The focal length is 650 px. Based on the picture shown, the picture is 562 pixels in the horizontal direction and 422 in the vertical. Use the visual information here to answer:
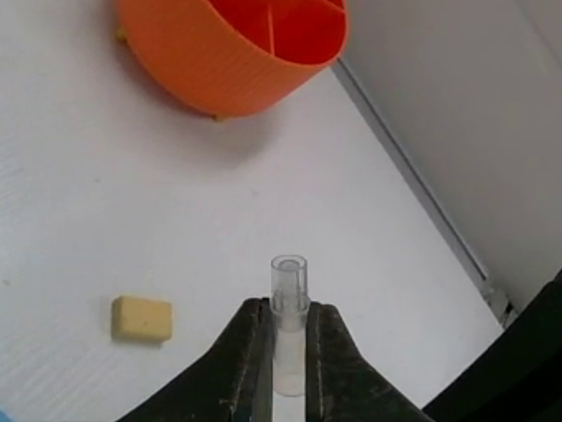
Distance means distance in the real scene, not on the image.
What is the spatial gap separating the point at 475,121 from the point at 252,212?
0.29 m

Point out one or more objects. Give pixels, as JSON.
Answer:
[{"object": "small clear plastic cap", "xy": [290, 278]}]

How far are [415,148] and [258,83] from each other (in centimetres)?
30.6

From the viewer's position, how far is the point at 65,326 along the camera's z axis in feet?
1.16

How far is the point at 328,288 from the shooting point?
19.43 inches

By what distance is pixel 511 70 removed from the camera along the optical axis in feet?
2.00

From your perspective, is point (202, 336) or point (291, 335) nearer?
point (291, 335)

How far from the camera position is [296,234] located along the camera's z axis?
0.49 meters

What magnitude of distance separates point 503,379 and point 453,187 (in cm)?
50.2

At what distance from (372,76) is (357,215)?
19.4 centimetres

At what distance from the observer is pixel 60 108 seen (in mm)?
405

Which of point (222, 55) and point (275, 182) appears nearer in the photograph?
point (222, 55)

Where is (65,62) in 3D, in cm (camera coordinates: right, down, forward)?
(-13.6, -9.3, 42.1)

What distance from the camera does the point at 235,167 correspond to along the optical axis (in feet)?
1.57

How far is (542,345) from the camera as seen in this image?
19.8cm

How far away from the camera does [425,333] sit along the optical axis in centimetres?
55.0

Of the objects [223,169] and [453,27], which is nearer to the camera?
[223,169]

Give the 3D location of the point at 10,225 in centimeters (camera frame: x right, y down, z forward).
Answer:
(-14.5, 0.8, 35.6)
